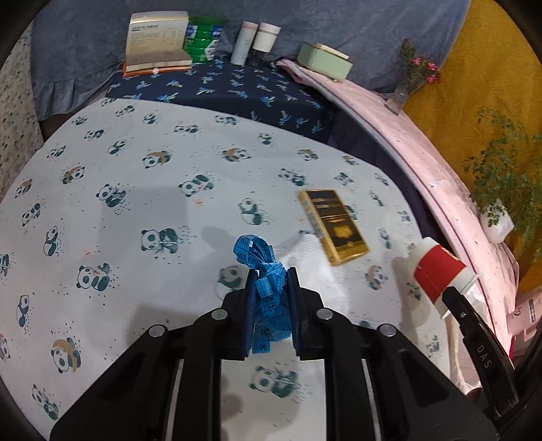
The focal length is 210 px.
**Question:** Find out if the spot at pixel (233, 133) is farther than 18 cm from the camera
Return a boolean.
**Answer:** true

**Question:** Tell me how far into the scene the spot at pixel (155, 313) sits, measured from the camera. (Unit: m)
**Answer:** 0.127 m

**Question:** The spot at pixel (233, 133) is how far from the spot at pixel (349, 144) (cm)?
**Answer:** 54.0 cm

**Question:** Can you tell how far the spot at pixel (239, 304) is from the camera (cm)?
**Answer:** 8.0 cm

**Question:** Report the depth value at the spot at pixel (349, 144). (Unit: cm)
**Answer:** 68.1 cm

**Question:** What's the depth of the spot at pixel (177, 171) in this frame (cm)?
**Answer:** 21.2 cm

